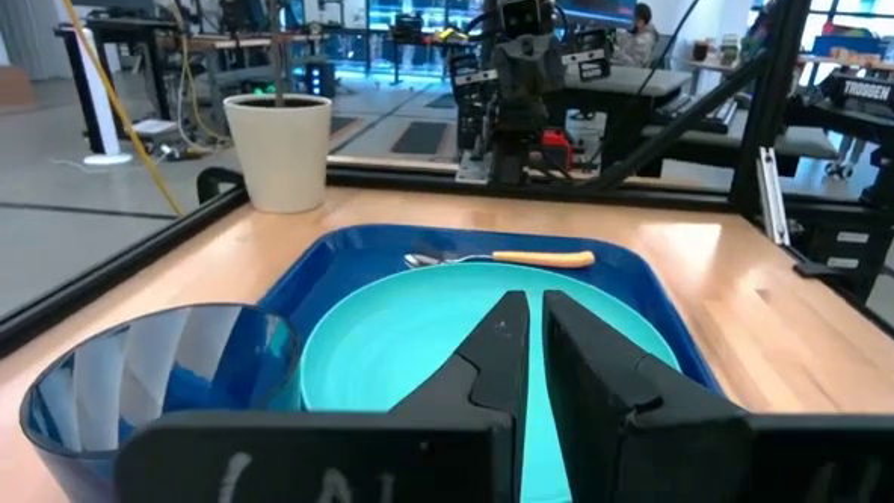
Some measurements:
Sideways distance, fingertips to the orange handle located at [576, 260]? Tell me briefly.
Close to 8.7 cm right.
The tray located at [354, 256] closer than 100 cm to the fingertips? Answer yes or no.
yes
Teleop check — nudging the hand 56 cm forward, would it still be short of the orange handle located at [576, 260]? Answer yes or no.
no
